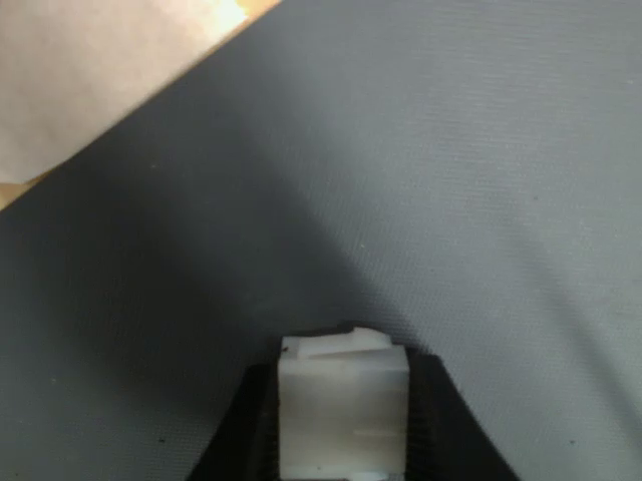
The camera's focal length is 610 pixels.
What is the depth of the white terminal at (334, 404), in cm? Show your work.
Physical size ~ 2.3 cm
Edge pixels: (280, 404), (407, 404)
Size in pixels = 407 - 280 = 127 px
Distance = focal length * physical size / size in pixels = 610 * 2.3 / 127 = 11.0 cm
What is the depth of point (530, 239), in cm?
11.4
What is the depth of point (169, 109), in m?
0.110
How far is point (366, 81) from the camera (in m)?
0.108
